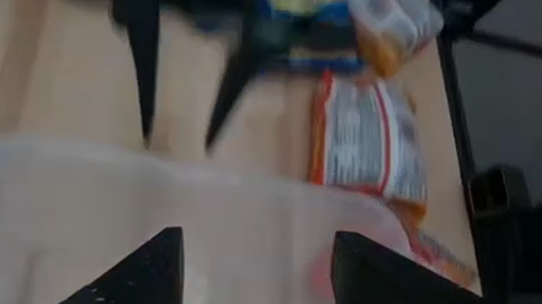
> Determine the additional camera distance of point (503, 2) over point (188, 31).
353 mm
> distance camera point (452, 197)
522 mm
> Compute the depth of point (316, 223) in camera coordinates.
453 mm
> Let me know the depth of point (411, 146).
477 mm
